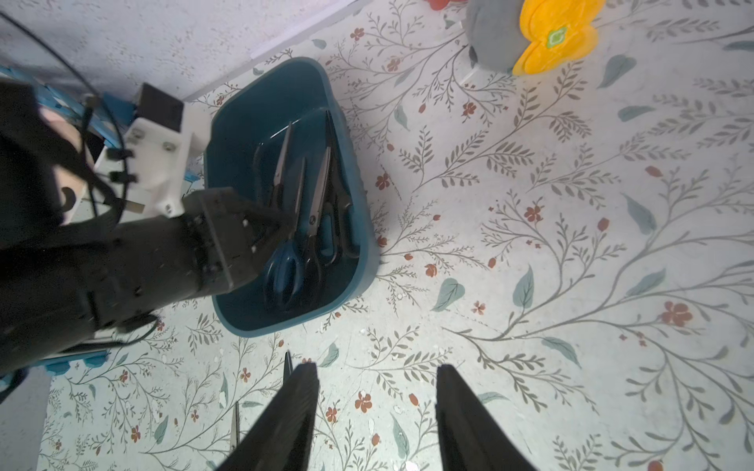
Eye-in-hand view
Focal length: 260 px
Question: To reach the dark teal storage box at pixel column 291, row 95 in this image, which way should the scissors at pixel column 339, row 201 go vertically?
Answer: up

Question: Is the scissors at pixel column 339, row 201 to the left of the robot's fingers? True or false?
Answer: True

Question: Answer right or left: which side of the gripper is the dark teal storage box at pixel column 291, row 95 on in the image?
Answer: left

